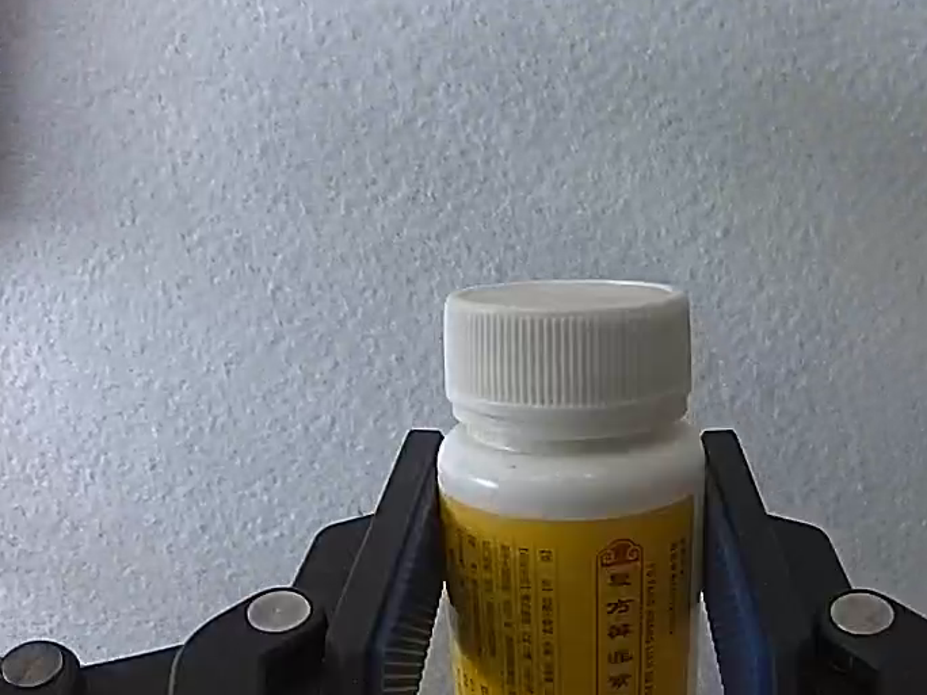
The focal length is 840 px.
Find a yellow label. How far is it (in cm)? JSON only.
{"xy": [567, 613], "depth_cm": 9.0}
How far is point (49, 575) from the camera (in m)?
0.178
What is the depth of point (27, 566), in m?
0.177
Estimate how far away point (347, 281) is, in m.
0.182
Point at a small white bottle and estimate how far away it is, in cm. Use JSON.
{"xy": [575, 465], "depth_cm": 9.2}
